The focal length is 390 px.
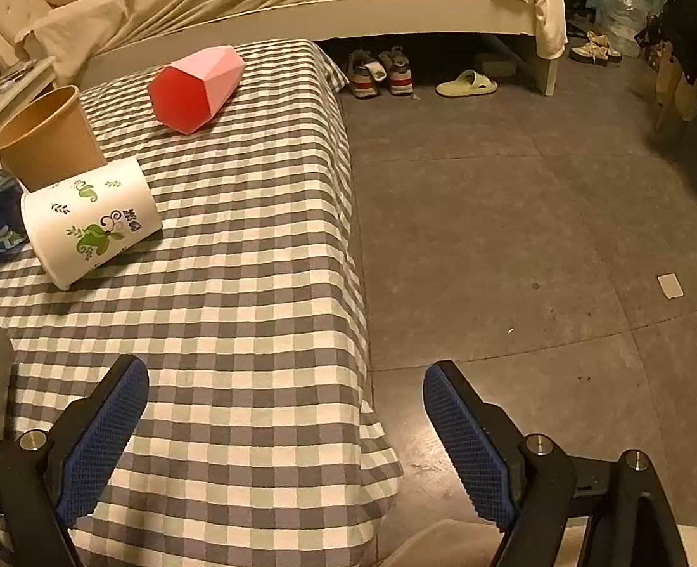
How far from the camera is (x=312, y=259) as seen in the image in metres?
0.217

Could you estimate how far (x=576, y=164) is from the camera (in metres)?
1.026

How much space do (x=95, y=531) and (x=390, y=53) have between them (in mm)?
1446

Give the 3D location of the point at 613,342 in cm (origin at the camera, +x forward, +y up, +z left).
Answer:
(69.9, -13.5, -57.8)

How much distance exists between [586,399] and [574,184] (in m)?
0.633

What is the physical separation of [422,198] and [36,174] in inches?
34.48

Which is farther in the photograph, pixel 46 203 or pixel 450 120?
pixel 450 120

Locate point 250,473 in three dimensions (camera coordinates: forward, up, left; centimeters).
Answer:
(15.1, -8.3, 3.9)

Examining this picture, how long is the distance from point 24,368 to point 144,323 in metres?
0.095

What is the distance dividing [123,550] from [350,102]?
137.7 cm

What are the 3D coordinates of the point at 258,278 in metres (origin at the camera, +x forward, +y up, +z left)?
(0.212, 0.003, 0.050)

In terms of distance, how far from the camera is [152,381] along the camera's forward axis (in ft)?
0.582

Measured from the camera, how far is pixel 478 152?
1070 millimetres

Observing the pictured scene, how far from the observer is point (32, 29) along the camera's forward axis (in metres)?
0.825

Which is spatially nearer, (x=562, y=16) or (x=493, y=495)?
(x=493, y=495)

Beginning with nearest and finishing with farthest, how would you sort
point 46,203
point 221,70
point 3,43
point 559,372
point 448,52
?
point 46,203, point 221,70, point 559,372, point 3,43, point 448,52

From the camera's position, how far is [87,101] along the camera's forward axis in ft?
1.325

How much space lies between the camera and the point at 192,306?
20.3 centimetres

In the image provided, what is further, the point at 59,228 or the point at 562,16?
the point at 562,16

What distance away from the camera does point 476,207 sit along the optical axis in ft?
3.086

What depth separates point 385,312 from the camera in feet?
2.594

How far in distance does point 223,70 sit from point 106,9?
3.669 ft

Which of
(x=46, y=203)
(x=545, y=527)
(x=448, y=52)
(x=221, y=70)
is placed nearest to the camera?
(x=545, y=527)
